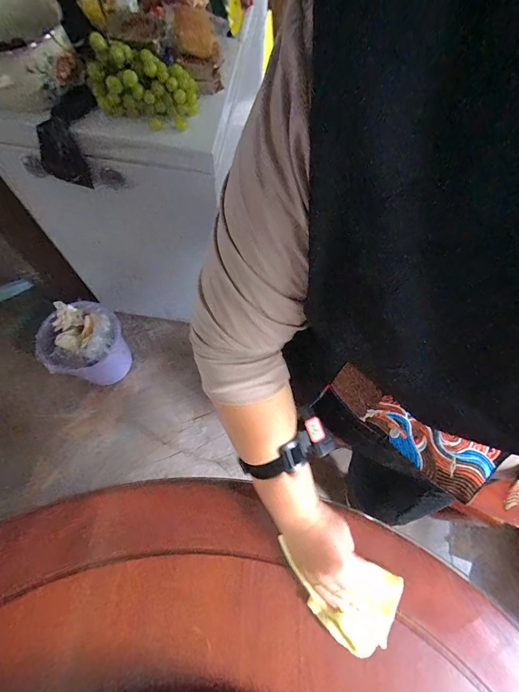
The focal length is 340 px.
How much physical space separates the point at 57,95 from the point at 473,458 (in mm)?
888

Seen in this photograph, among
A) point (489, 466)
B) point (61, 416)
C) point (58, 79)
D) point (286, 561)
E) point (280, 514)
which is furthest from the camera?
point (61, 416)

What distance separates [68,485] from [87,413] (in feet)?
0.829

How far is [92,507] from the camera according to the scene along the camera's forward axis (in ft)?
1.481

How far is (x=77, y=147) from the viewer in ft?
2.167

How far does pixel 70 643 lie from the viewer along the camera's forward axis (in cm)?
40.5

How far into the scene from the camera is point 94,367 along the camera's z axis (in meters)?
1.091

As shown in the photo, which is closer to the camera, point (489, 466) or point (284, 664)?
point (489, 466)

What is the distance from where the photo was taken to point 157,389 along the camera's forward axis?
1.273 m

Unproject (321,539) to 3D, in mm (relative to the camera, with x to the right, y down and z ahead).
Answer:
(72, 226, 394)

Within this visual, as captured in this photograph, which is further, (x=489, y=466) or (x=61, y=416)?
(x=61, y=416)

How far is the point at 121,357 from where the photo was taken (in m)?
1.131

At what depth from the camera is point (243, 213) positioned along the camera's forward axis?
226 millimetres

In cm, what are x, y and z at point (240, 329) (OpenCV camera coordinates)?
(-1.7, -1.5, 30.4)

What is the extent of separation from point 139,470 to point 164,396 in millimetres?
272

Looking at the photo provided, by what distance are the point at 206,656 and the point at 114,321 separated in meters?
0.947

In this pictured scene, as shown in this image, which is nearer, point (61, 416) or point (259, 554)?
point (259, 554)

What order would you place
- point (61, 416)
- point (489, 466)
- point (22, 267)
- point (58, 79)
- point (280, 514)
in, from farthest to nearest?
1. point (61, 416)
2. point (22, 267)
3. point (58, 79)
4. point (280, 514)
5. point (489, 466)

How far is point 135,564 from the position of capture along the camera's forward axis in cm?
43.4

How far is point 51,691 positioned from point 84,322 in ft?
2.985

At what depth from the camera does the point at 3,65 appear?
55.7 centimetres

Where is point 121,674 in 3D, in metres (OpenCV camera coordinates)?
(-0.166, 0.395, 0.402)

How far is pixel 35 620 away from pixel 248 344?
0.432 meters
